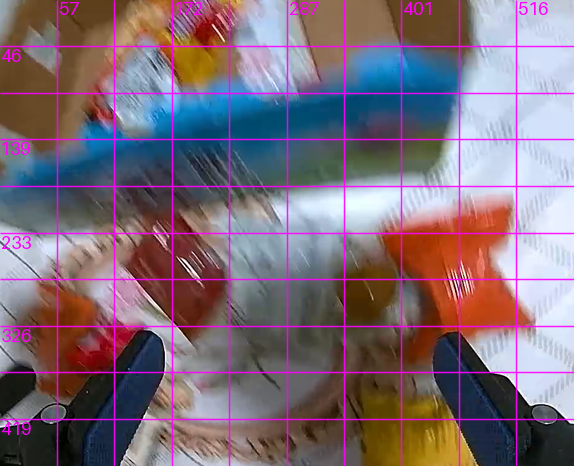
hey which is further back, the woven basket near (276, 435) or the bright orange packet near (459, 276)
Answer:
the woven basket
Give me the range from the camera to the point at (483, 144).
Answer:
0.229m
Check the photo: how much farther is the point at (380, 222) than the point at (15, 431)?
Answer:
0.180m
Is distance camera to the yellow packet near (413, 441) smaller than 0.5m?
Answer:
yes
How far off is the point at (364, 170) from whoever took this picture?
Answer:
0.212m
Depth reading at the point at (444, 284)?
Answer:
0.194m
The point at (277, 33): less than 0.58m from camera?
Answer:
yes
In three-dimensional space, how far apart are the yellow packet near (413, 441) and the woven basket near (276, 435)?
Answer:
0.101m
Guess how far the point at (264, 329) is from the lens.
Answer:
0.254m
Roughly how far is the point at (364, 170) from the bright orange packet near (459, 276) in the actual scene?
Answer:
0.081m
